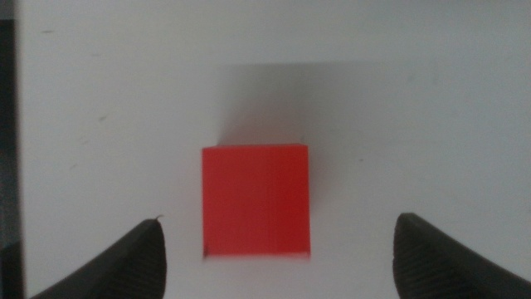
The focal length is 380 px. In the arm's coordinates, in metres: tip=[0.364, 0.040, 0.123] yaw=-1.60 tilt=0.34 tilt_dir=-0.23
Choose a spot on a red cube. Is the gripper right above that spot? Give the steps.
Red cube: pixel (256, 199)
Spot straight below the gripper: (266, 211)
Gap right in the image: about -0.004 m
Gap up in the image: about 0.006 m
Image right, in the arm's axes = (cos(yaw), sin(yaw)) = (cos(-1.60), sin(-1.60)) = (-0.029, -1.000)
Image up, in the arm's axes = (-sin(yaw), cos(yaw)) = (1.000, -0.029)
Move = gap right * image right + gap up * image up = -0.004 * (-0.029, -1.000) + 0.006 * (1.000, -0.029) = (0.006, 0.004) m
Goal = tip + move = (0.364, 0.040) + (0.006, 0.004) = (0.370, 0.044) m
Distance to move = sqrt(0.006^2 + 0.004^2) = 0.007 m
Lined up (within 0.02 m)? 0.007 < 0.02, so yes
